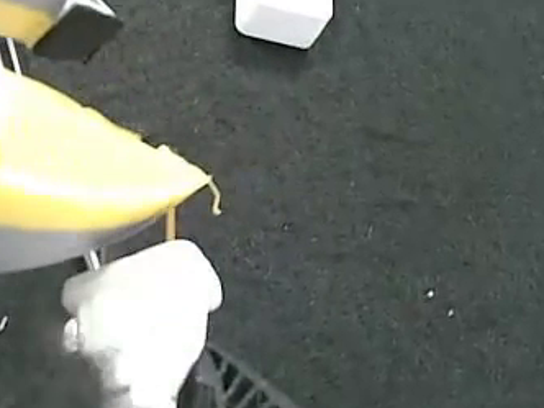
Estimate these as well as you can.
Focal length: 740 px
Estimate the camera's range to the white plug near (x=146, y=310).
Answer:
4.3 inches or so.
distance camera pixel (x=163, y=166)
Answer:
5.1 inches.
Estimate the distance that separates the white plug near (x=146, y=310) and pixel (x=372, y=389).
Answer:
The distance is about 5.2 inches.
